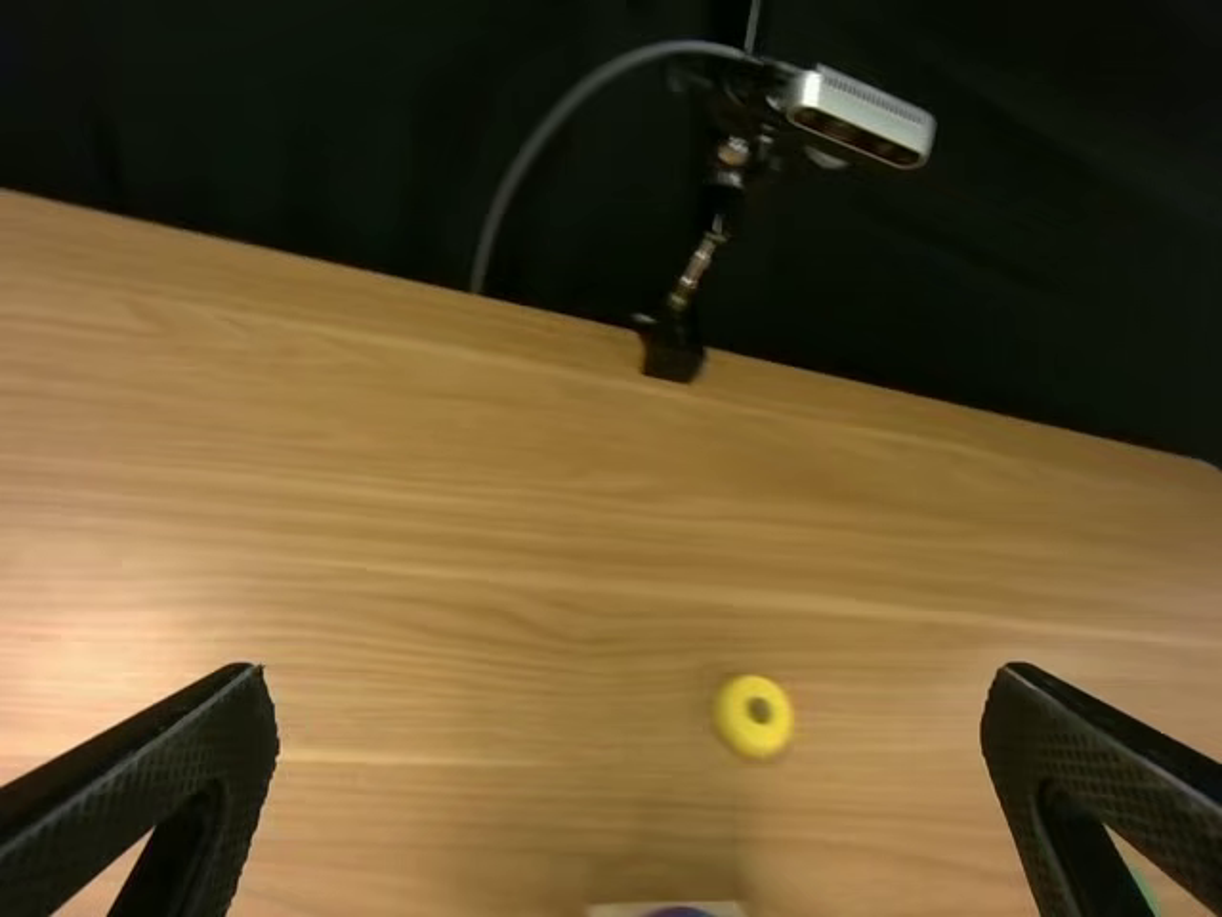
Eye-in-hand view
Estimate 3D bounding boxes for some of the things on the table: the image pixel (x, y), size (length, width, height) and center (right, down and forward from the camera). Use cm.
1. yellow ring: [753, 715]; [4.5, 4.5, 2.0]; [8.5, 15.9, 45.6] cm

